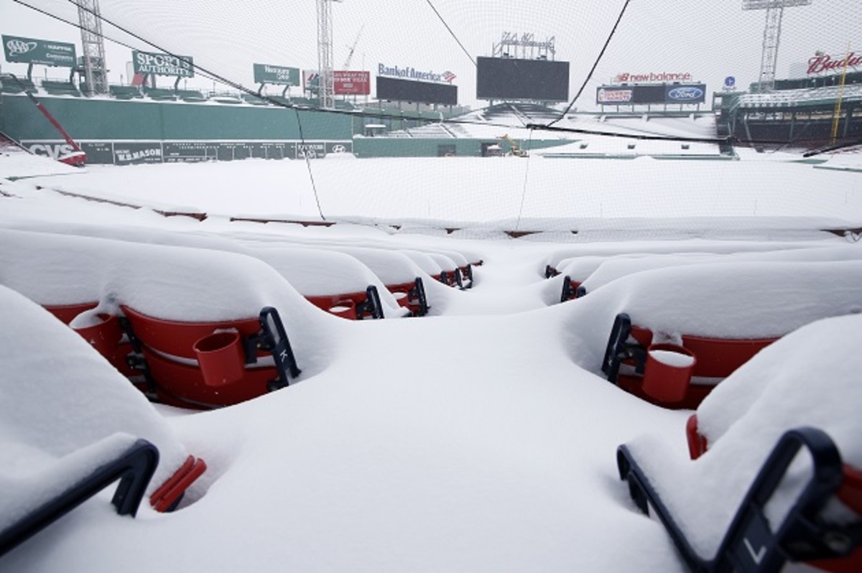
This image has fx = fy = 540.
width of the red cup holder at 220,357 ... 0.11 m
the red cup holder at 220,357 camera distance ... 1.25 m
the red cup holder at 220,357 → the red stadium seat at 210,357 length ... 0.02 m
